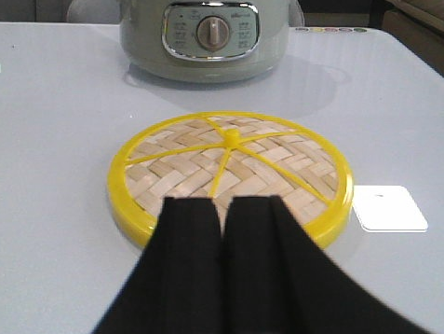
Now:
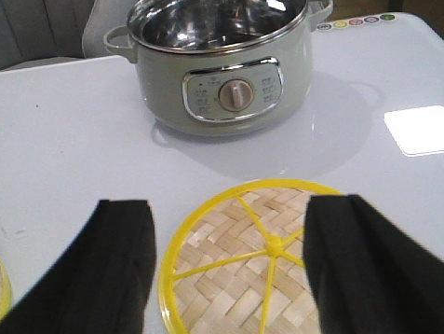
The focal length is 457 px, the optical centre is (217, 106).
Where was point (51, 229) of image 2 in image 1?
[7, 128]
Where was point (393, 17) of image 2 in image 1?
[365, 30]
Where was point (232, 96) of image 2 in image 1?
[209, 32]
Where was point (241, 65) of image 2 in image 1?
[221, 4]
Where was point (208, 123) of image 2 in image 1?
[182, 61]
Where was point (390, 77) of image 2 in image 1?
[357, 66]
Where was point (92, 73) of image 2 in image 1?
[73, 32]
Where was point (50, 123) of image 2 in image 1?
[23, 59]
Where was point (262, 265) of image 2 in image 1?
[217, 154]
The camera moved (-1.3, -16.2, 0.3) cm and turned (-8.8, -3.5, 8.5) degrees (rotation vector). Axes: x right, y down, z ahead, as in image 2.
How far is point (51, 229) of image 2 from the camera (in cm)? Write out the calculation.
Match in image 1: (7, 128)
Lens distortion: small
Corrected for the turn = (7, 128) rotated by (8.8, 3.5, -8.5) degrees = (40, 86)
Disparity in y = 86 - 229 = -143 px
Pixels from centre = 86 - 106 = -20 px
Depth = (focal length × move down - pixels from centre × move ahead) / disparity = (457 × (-16.2) - (-20) × 0.3) / (-143) = (-7403.4 - (-6)) / (-143) = -7397.4 / (-143) = 51.7 cm
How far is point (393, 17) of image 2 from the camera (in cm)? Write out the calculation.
Match in image 1: (365, 30)
Lens distortion: small
Corrected for the turn = (365, 30) rotated by (8.8, 3.5, -8.5) degrees = (384, -72)
Disparity in y = -72 - 17 = -89 px
Pixels from centre = -72 - 106 = -178 px
Depth = (focal length × move down - pixels from centre × move ahead) / disparity = (457 × (-16.2) - (-178) × 0.3) / (-89) = (-7403.4 - (-53.4)) / (-89) = -7350 / (-89) = 82.6 cm
